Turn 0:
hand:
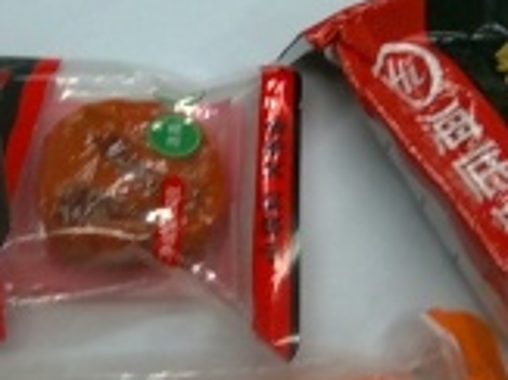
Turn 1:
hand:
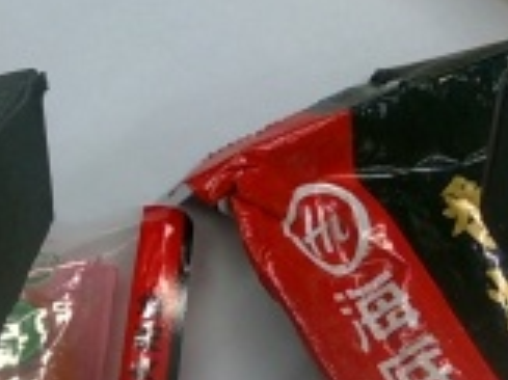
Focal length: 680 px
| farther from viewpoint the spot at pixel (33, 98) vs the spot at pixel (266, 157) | spot at pixel (266, 157) |
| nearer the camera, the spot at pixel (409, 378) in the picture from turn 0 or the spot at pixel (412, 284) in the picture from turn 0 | spot at pixel (409, 378) in the picture from turn 0 |
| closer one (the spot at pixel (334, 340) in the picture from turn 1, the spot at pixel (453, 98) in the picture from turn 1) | spot at pixel (334, 340) in the picture from turn 1 |
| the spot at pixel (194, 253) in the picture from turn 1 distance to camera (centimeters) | 20 |
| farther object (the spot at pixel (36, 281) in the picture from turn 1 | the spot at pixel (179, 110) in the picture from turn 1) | spot at pixel (179, 110) in the picture from turn 1 |
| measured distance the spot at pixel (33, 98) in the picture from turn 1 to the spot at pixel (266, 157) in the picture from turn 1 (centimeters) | 10 |
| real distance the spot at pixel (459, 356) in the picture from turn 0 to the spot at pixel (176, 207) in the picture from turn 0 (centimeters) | 9 |
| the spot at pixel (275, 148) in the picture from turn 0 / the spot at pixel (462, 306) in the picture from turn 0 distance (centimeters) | 8 |
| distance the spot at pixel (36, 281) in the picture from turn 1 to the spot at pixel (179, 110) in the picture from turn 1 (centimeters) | 8 |
